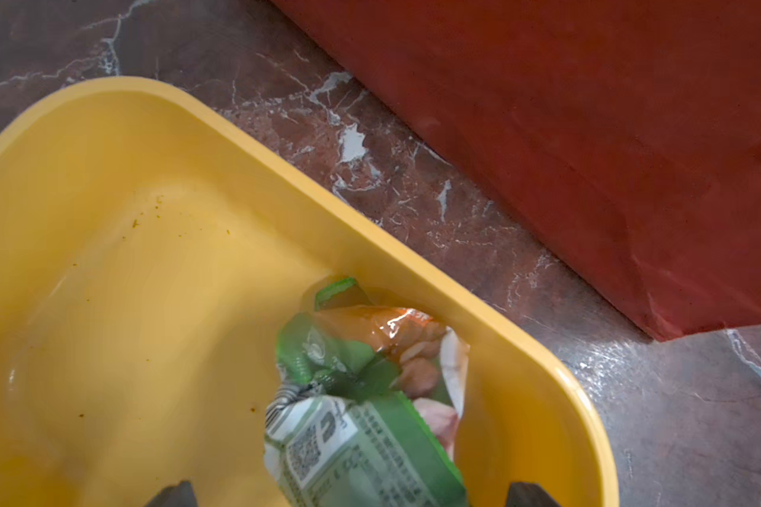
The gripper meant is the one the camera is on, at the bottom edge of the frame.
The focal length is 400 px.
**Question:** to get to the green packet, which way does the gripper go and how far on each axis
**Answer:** right: 0.002 metres, up: 0.005 metres and forward: 0.014 metres

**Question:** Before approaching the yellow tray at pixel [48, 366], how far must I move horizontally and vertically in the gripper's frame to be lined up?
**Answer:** left: 0.138 metres and down: 0.028 metres

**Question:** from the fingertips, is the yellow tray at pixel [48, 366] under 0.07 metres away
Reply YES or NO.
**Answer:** NO

